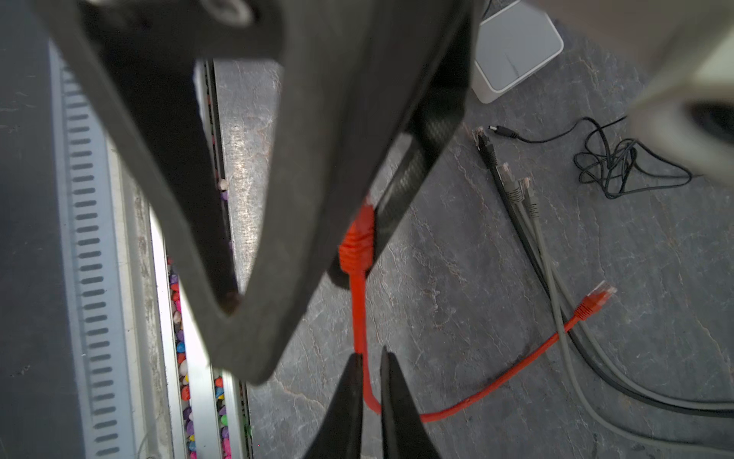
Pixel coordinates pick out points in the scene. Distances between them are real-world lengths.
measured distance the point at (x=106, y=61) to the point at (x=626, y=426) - 476 millimetres
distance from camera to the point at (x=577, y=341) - 285 millimetres
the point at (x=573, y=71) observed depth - 306 millimetres
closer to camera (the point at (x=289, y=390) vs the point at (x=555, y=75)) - the point at (x=289, y=390)
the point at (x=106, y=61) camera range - 42 millimetres
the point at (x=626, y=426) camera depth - 288 millimetres
